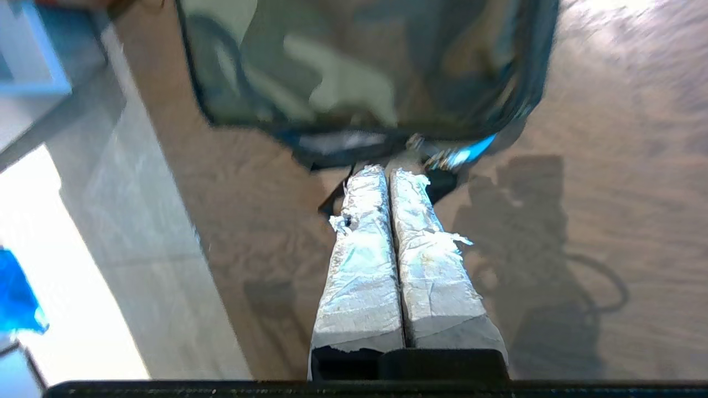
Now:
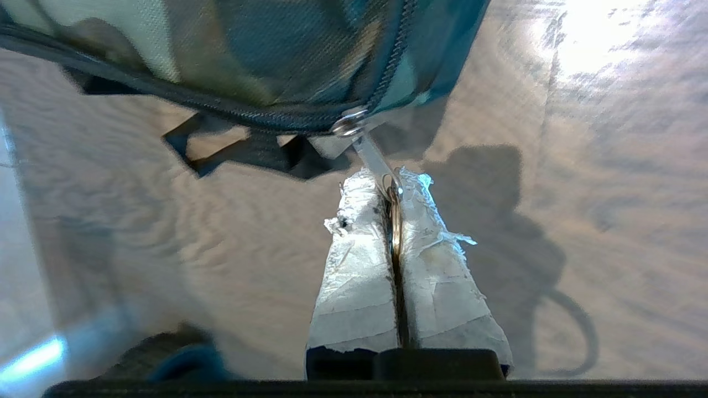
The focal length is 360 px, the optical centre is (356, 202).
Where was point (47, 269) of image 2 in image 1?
[237, 329]
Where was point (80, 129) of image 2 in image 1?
[255, 209]
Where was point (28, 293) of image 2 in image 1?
[223, 353]
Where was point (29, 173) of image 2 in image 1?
[215, 256]
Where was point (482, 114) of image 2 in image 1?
[583, 104]
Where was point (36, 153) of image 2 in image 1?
[220, 239]
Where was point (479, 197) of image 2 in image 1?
[599, 163]
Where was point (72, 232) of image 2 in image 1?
[256, 292]
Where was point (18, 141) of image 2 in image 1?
[204, 234]
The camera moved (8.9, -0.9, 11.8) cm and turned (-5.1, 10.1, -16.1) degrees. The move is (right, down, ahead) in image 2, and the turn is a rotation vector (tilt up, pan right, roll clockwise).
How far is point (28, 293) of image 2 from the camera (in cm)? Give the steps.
Same point in image 1: (223, 353)
Lens distortion: small
Without the rotation = (223, 353) rotated by (5.1, -10.1, 16.1) degrees = (115, 275)
Shift in x = 115 − 28 = 87 px
Pixels from centre = 115 − 356 = -241 px
Depth = (focal length × move right − pixels from centre × move ahead) / shift = (360 × 8.9 − (-241) × 11.8) / 87 = (3204 − (-2843.8)) / 87 = 6047.8 / 87 = 69.5 cm
